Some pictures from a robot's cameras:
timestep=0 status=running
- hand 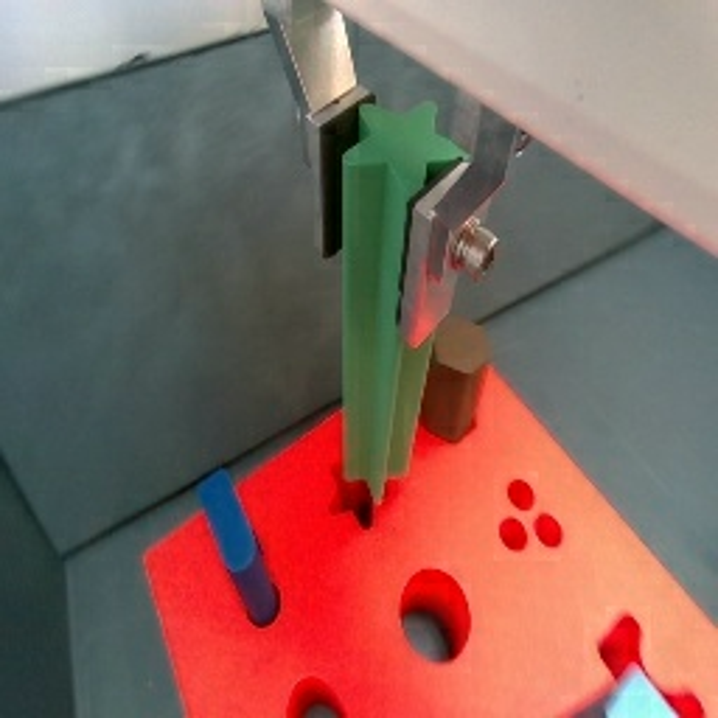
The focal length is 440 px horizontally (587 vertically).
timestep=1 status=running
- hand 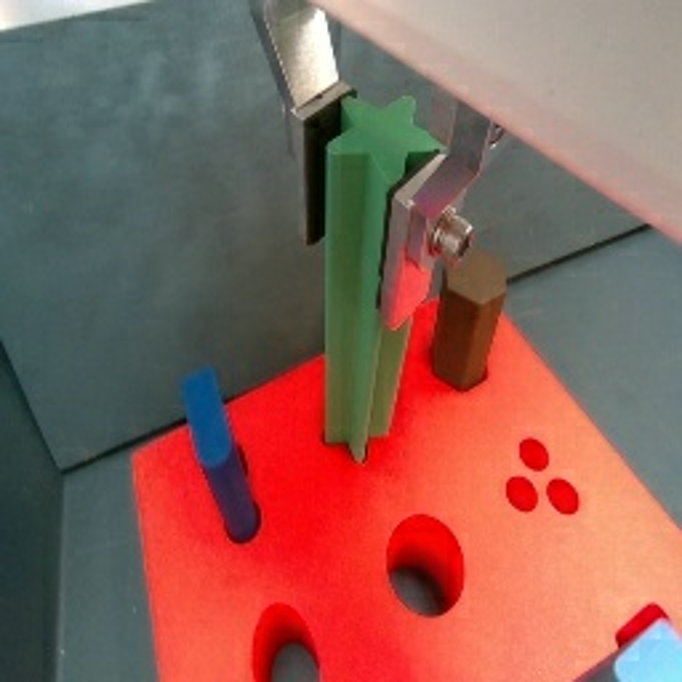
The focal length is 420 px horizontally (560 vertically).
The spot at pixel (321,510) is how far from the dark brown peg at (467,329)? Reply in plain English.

Around 10.1 centimetres.

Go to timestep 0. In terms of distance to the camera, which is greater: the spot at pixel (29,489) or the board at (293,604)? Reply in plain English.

The spot at pixel (29,489).

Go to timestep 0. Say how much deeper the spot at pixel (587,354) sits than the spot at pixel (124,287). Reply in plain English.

The spot at pixel (587,354) sits 8.4 centimetres further back.

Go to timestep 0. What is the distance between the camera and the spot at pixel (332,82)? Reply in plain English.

Estimated at 12.3 centimetres.

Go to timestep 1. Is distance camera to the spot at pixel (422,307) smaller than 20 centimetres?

No

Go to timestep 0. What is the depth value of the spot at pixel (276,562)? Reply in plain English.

Its depth is about 23.8 centimetres.

